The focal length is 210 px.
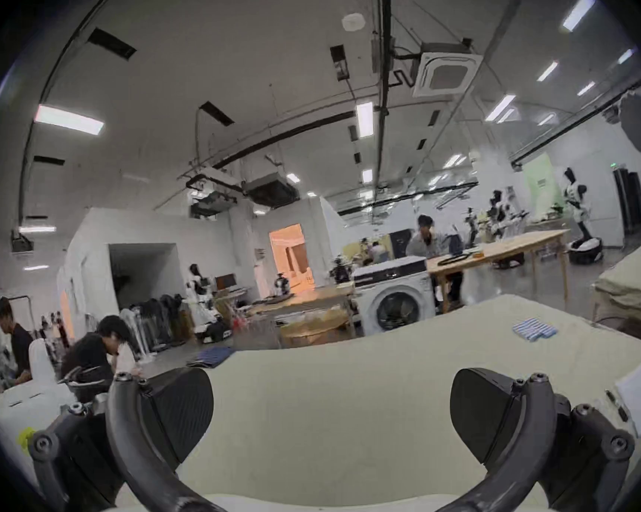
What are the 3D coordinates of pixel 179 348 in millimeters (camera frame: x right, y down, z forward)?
(-2945, 1862, 3491)

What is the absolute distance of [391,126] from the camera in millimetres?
6679

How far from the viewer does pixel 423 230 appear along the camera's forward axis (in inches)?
102.26

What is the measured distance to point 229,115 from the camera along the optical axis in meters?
4.500

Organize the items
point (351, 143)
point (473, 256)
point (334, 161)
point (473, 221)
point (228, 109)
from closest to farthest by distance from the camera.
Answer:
point (473, 256) < point (228, 109) < point (473, 221) < point (351, 143) < point (334, 161)

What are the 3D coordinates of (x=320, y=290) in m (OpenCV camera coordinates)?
(-0.001, 0.347, 2.115)

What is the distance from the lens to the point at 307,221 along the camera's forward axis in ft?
22.171

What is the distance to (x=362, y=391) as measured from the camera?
59.7 centimetres

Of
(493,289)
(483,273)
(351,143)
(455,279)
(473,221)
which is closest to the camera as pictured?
(455,279)

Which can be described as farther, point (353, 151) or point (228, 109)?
point (353, 151)

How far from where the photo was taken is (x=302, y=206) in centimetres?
680.0

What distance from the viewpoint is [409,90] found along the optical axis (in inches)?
184.08

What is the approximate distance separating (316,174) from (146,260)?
796.8 centimetres

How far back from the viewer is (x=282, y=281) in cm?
392.6

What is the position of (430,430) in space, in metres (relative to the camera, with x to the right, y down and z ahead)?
(0.257, 0.413, 0.338)

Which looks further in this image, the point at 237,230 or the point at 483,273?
the point at 237,230

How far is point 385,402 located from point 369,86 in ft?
20.432

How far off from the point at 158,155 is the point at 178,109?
204.9 cm

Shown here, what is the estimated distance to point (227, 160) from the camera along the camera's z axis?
417.3 centimetres

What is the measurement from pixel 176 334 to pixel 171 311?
58.7 centimetres

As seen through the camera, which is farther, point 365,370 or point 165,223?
point 165,223

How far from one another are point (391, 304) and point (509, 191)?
6.035 metres

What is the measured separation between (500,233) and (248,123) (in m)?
6.827
